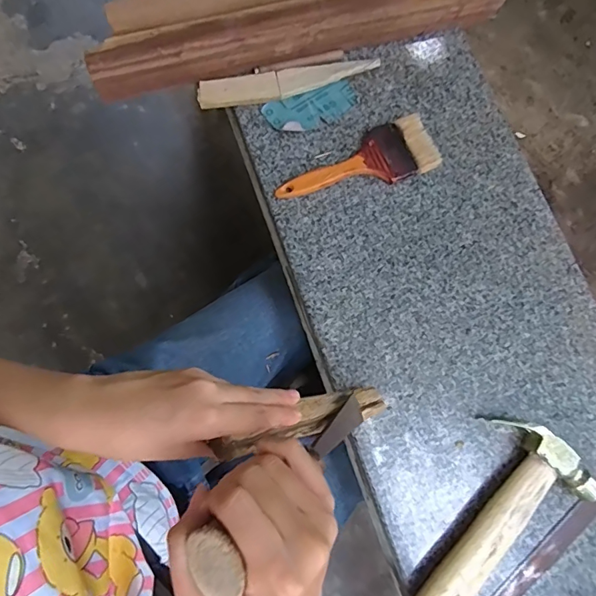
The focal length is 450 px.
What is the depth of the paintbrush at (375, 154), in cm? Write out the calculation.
Edges: (274, 191), (432, 139)
Actual size across the line of sight: about 18.6 cm
Size in the image = sqrt((432 - 274)^2 + (191 - 139)^2) = 166 px
Distance = focal length * actual size / size in the image = 450 * 18.6 / 166 = 50.4 cm
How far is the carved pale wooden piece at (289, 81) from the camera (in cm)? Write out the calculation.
Edges: (196, 95), (380, 65)
Actual size across the line of sight: about 21.6 cm
Size in the image = sqrt((380 - 196)^2 + (95 - 65)^2) = 186 px
Distance = focal length * actual size / size in the image = 450 * 21.6 / 186 = 52.3 cm
